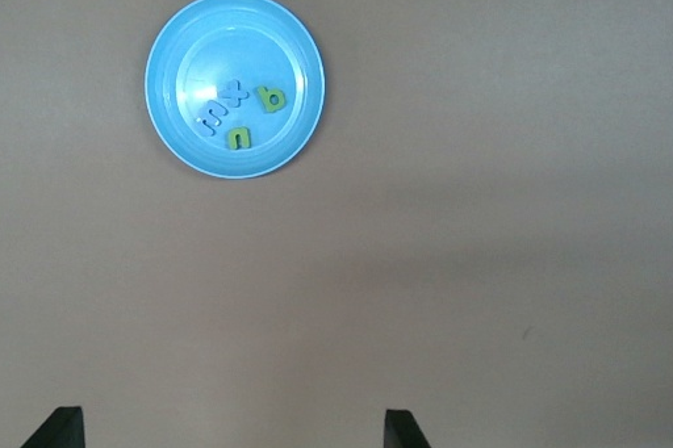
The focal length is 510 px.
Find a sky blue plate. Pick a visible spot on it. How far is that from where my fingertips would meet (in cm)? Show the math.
Where the fingertips would meet: pixel (233, 438), depth ~ 16.4 cm
Sky blue plate: pixel (175, 57), depth ~ 56.8 cm
Ahead = object depth - fingertip depth = 56.8 - 16.4 = 40.4 cm
Right of the fingertips ~ -9.1 cm
Down from the fingertips ~ -27.4 cm
Straight-line distance = sqrt(ahead**2 + right**2 + down**2) = sqrt(40.4**2 + (-9.1)**2 + (-27.4)**2) = 49.7 cm
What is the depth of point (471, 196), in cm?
61.4
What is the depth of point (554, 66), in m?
0.58
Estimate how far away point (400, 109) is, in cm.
59.2
